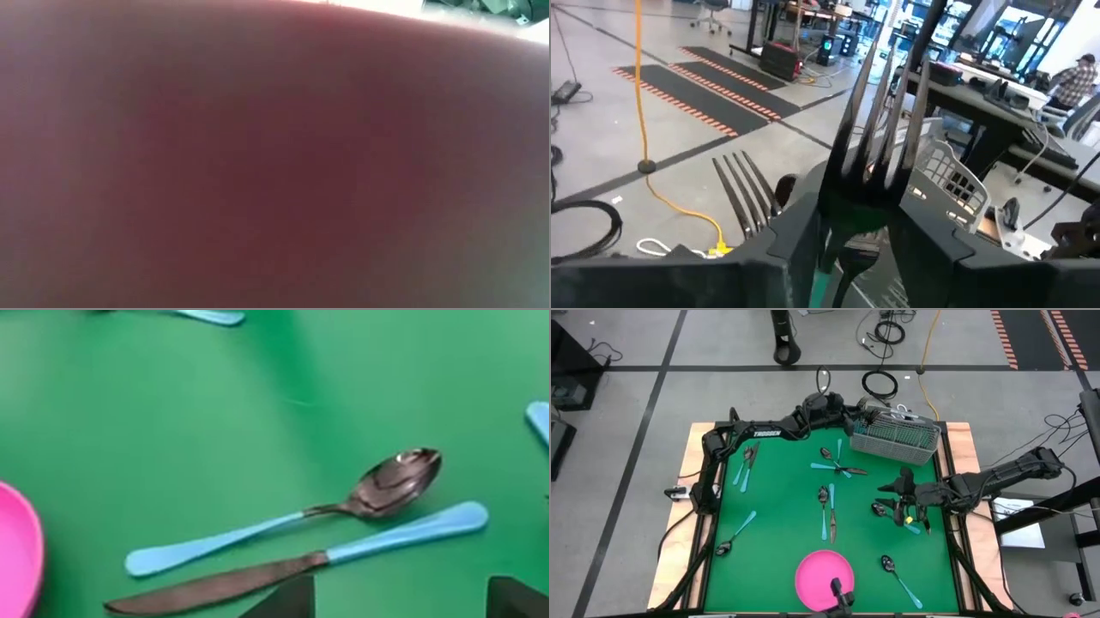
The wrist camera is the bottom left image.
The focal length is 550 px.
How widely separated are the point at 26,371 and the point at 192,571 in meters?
0.289

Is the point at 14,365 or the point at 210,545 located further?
the point at 14,365

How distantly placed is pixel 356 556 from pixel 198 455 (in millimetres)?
147

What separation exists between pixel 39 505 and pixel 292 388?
0.655 feet

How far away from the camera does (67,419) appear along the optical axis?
18.15 inches

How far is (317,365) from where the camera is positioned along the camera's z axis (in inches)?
18.40

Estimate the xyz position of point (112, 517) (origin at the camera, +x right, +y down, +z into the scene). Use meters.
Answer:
(-0.103, 0.035, 0.376)

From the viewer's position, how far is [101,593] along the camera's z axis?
1.092ft

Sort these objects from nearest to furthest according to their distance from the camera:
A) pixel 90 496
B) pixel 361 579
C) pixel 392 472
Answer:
pixel 361 579, pixel 392 472, pixel 90 496

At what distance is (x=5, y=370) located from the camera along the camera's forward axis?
52.9cm

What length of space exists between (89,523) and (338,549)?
0.542 ft

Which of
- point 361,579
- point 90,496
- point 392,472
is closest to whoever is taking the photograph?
point 361,579

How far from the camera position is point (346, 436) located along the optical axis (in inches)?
15.65

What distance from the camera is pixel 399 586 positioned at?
30.1 centimetres

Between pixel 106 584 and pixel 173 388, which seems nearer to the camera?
pixel 106 584

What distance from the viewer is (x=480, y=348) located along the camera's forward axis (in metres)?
0.451

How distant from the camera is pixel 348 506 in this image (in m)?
0.344

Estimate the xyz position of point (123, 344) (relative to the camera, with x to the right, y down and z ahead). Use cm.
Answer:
(-13.4, -10.7, 53.1)

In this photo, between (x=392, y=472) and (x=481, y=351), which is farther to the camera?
(x=481, y=351)

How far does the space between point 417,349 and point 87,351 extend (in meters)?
0.295

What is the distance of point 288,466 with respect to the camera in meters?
0.385

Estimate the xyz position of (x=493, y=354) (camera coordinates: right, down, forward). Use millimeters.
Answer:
(182, -91, 442)

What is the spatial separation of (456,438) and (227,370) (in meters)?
0.203
